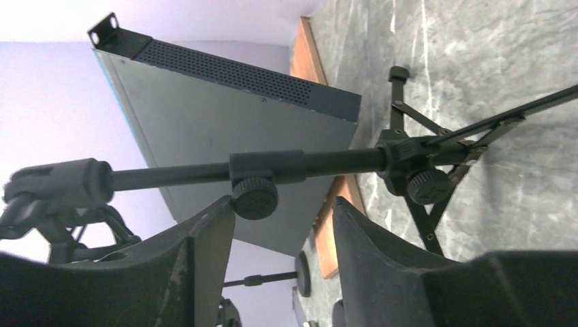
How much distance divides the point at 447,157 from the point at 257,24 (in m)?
0.572

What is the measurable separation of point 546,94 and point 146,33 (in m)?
0.734

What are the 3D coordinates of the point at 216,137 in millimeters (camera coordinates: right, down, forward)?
(-99, -31, 374)

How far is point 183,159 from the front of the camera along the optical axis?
0.439 metres

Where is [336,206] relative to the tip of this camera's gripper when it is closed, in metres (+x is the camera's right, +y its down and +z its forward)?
(0.025, 0.001, -0.016)

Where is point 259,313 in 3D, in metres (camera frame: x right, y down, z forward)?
(-0.108, 0.463, 0.904)

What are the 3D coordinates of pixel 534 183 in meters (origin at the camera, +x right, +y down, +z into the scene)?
(0.128, 0.011, 0.156)

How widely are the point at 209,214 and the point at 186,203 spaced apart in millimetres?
483

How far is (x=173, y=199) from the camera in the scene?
1.846 feet

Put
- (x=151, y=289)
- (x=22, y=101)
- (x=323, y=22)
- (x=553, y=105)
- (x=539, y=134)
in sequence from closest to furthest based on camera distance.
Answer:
(x=151, y=289), (x=553, y=105), (x=539, y=134), (x=323, y=22), (x=22, y=101)

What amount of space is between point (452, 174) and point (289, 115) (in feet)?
0.585

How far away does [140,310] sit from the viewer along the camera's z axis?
0.199 ft

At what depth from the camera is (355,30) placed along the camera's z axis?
36.1 centimetres

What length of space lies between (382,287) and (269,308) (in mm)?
952

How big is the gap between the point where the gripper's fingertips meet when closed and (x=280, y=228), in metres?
0.415

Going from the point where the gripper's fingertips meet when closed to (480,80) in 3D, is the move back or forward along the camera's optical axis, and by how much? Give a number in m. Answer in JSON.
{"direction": "forward", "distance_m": 0.036}

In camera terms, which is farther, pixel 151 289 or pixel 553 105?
pixel 553 105

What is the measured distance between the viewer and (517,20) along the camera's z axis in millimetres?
159

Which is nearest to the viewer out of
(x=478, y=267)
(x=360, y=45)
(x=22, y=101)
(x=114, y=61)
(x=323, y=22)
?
(x=478, y=267)

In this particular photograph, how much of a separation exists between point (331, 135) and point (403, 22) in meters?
0.127

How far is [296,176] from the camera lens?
0.152m

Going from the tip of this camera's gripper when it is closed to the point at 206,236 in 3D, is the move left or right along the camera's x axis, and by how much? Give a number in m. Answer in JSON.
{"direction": "left", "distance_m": 0.024}

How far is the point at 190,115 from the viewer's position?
1.151ft

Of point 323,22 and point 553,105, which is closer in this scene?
point 553,105

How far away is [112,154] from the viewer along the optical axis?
2.462 ft

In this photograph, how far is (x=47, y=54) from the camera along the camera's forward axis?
0.691 m

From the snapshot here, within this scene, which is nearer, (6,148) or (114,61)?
(114,61)
